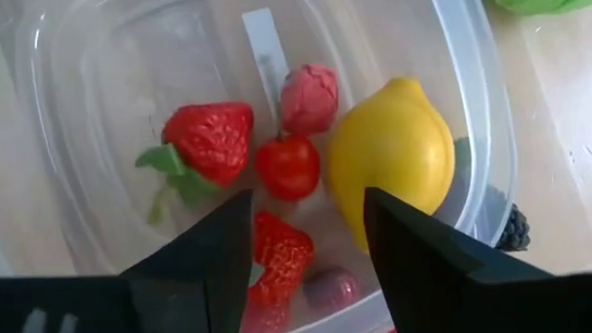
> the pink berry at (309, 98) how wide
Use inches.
~0.8 inches
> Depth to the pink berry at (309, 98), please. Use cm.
~12.7 centimeters
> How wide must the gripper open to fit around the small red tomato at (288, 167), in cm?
~2.3 centimeters
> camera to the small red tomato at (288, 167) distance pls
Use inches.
~4.9 inches
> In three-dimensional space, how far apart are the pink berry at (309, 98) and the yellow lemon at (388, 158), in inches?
~1.4 inches
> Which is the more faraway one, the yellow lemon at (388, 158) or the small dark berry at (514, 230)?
the small dark berry
